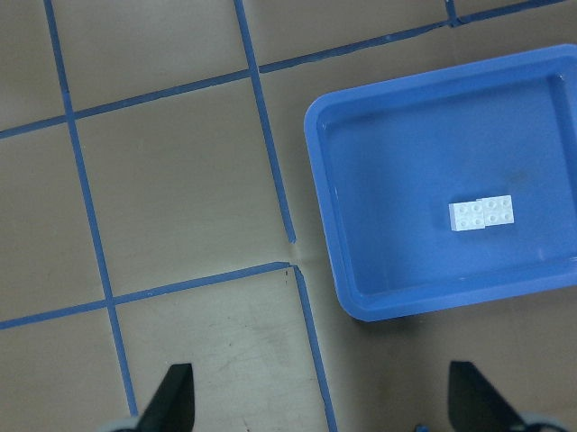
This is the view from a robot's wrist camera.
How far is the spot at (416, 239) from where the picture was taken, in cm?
~50 centimetres
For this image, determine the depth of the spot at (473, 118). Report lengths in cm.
~50 centimetres
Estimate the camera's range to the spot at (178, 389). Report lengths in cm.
~13 centimetres
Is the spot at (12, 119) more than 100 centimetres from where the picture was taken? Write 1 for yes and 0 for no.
0
